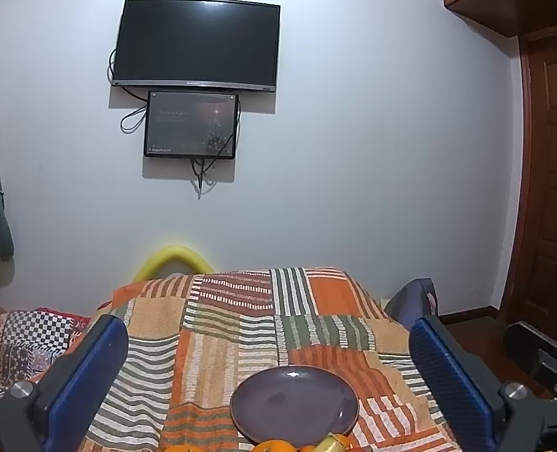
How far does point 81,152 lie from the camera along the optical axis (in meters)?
1.322

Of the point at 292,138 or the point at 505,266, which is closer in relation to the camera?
the point at 292,138

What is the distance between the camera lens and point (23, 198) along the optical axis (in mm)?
1280

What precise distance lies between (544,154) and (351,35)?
1.438 meters

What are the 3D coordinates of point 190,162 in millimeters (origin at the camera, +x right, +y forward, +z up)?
(-391, 1452, 284)

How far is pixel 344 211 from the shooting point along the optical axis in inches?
65.57

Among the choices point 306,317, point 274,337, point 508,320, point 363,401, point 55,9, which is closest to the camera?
point 363,401

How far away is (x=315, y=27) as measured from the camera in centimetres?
145.8

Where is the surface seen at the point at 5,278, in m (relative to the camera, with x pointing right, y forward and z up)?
(-1.400, 1.311, -0.277)

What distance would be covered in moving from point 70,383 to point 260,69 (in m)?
1.493

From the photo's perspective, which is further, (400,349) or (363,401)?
(400,349)

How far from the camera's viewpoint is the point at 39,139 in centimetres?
125.3

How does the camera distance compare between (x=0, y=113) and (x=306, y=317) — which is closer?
(x=306, y=317)

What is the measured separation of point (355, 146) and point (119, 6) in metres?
1.359

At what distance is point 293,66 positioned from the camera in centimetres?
147.5

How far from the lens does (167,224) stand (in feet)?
4.851

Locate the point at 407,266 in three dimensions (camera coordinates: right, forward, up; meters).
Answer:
(0.737, 1.823, -0.230)

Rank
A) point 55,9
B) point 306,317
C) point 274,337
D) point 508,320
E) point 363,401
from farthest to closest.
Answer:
point 508,320, point 55,9, point 306,317, point 274,337, point 363,401

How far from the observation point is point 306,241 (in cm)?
164.8

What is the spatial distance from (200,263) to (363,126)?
1.035 metres

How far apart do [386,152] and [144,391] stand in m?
1.558

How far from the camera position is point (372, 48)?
1543 mm

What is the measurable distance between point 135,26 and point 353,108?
3.618 feet
